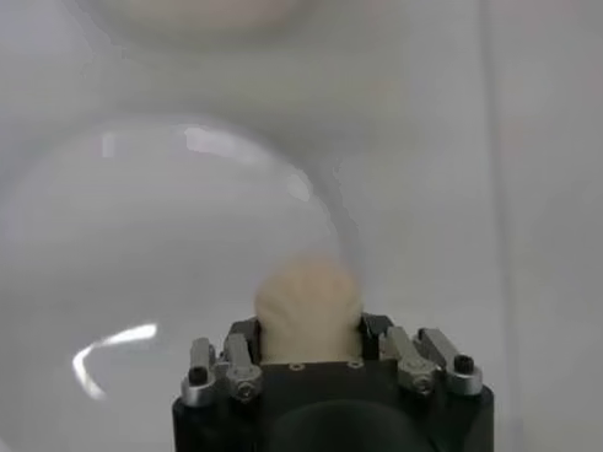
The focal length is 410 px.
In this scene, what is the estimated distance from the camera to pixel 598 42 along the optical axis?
514 mm

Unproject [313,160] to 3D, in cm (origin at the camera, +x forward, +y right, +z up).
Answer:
(39.4, 1.2, 6.3)

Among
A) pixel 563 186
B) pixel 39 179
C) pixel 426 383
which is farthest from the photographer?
pixel 563 186

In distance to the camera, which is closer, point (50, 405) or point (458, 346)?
point (50, 405)

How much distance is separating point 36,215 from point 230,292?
0.545ft

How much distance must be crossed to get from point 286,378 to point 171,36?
1.084 ft

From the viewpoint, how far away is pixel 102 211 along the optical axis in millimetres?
327

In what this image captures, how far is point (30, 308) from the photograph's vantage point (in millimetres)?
307

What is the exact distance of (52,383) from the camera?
0.310 meters

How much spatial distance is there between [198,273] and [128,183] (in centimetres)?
9.5

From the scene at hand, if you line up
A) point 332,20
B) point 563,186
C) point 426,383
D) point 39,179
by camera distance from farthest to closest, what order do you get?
1. point 563,186
2. point 332,20
3. point 39,179
4. point 426,383

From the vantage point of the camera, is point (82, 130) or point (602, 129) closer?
point (82, 130)

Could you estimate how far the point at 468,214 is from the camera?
17.44 inches

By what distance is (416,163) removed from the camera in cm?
42.8

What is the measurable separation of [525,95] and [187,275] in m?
0.427

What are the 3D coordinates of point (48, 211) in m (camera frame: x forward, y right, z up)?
(0.313, -0.200, 0.011)

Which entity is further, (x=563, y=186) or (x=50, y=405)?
(x=563, y=186)

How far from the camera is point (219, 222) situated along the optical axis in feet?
1.161

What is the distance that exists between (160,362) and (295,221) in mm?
169

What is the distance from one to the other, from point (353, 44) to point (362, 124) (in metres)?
0.083

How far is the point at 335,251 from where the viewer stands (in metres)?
0.380

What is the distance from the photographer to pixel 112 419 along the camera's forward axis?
32.2 centimetres

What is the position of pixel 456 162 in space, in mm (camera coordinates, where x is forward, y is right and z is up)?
(443, 167, 68)
